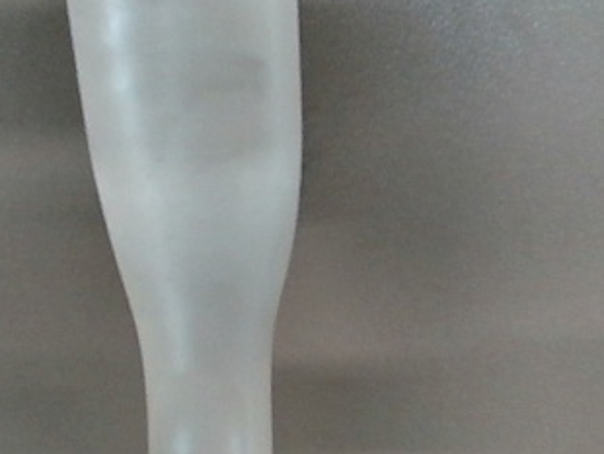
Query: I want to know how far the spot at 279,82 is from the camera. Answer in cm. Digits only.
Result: 13.2
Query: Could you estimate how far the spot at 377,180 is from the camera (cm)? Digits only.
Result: 17.6
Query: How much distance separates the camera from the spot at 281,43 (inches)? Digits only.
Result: 5.2
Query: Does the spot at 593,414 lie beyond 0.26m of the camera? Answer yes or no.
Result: no
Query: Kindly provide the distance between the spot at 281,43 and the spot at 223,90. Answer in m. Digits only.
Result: 0.014
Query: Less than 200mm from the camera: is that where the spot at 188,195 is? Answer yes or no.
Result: yes
